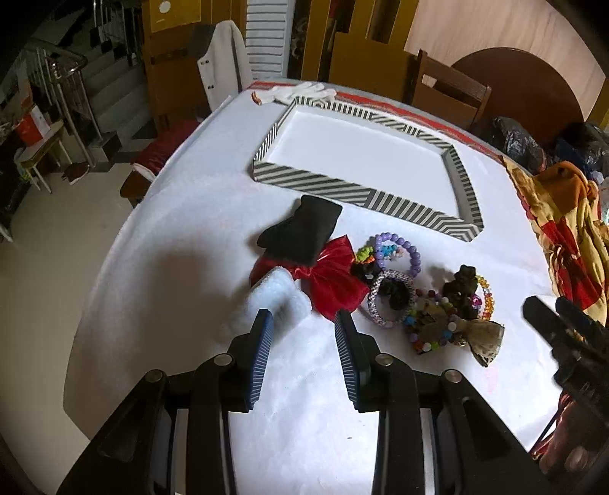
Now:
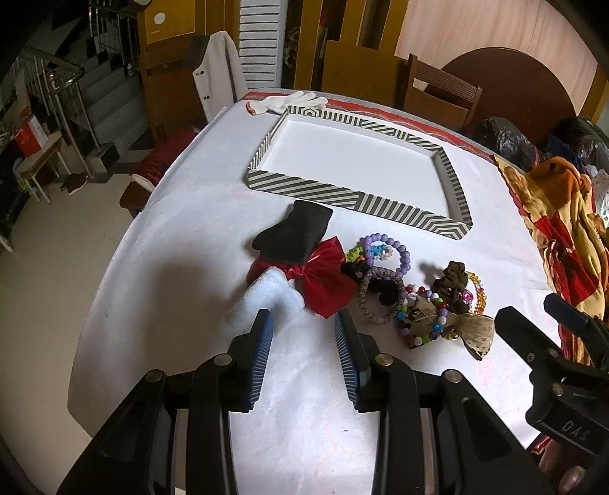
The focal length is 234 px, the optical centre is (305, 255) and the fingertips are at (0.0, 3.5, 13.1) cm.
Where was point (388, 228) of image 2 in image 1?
[399, 227]
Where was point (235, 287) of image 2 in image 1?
[238, 287]
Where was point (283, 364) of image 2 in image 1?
[288, 370]
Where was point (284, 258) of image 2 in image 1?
[291, 257]
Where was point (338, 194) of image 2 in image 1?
[348, 189]
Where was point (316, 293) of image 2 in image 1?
[324, 295]
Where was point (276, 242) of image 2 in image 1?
[283, 239]
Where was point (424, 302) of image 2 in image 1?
[434, 307]
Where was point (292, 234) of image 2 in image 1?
[299, 232]
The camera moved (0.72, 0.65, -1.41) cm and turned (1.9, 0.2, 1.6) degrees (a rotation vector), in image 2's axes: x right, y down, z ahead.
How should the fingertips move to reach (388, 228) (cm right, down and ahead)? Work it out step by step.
Match in image 1: (399, 227)
Lens distortion: small
With the camera's turn undone = (399, 227) rotated by (-1.9, -0.2, -1.6) degrees = (397, 232)
Parallax in x = 397 - 388 = 9 px, too small to triangulate
Estimated depth ≈ 30.0 cm
Right of the camera ≈ 11.2 cm
Down from the camera ≈ -3.7 cm
Offset = (right, down, depth) - fingertips = (11.2, -3.7, 30.0) - (0.0, 3.5, 13.1) = (11.2, -7.2, 16.9) cm
Between the fingers? no
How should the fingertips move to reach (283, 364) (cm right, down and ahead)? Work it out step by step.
Match in image 1: (288, 370)
Lens distortion: small
With the camera's turn undone = (288, 370) rotated by (-1.9, -0.2, -1.6) degrees = (290, 380)
Parallax in y = 380 - 364 = 16 px
Pixels from centre = 380 - 255 = 125 px
Depth = (focal length * move down - pixels from centre * move ahead) / parallax = (234 * 0.65 - 125 * (-1.41)) / 16 = (152.1 - (-176.25)) / 16 = 328.35 / 16 = 20.5 cm
Right of the camera ≈ -2.0 cm
Down from the camera ≈ 10.3 cm
Offset = (right, down, depth) - fingertips = (-2.0, 10.3, 20.5) - (0.0, 3.5, 13.1) = (-2.0, 6.8, 7.4) cm
Between the fingers? no
